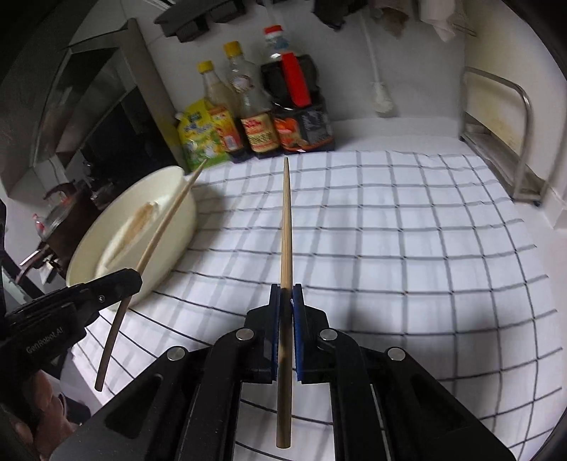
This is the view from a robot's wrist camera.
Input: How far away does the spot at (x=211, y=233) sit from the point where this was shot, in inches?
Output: 12.2 inches
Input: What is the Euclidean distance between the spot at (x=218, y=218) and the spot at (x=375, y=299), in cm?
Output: 25.2 centimetres
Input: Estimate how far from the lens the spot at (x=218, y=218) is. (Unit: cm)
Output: 32.8 centimetres
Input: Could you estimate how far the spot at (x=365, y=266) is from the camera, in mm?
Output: 202 millimetres
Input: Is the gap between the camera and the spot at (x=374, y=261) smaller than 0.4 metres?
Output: yes
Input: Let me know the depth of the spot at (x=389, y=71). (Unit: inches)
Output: 11.1 inches
